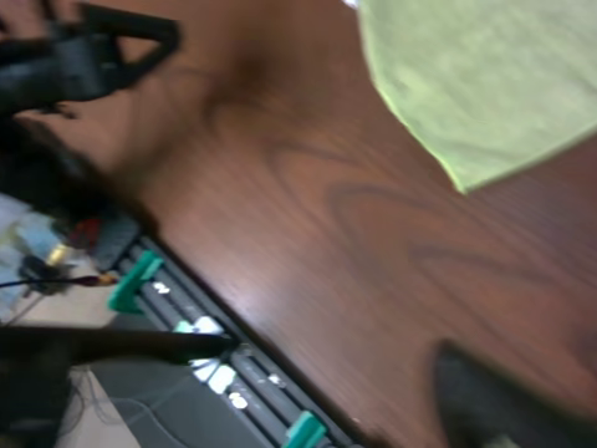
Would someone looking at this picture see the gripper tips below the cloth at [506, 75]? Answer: Yes.
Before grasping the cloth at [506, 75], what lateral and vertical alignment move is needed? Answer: To face the cloth at [506, 75] head-on, the hand should translate 0.25 m right and 0.04 m up.
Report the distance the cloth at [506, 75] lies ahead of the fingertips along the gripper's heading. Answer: The axial distance from the jaws to the cloth at [506, 75] is 0.34 m.
